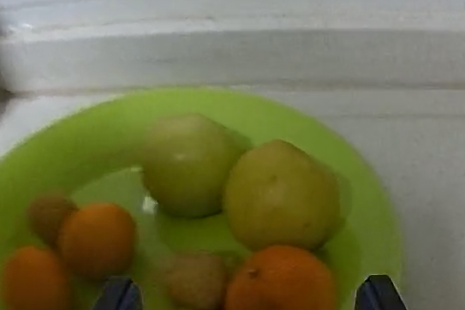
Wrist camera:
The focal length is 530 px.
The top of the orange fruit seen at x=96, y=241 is 3.5 cm above the counter.
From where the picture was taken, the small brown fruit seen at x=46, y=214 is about 23.8 cm away.
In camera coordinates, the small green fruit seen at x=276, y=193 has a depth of 21.2 cm.
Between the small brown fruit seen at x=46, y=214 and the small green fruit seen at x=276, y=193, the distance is 11.1 cm.
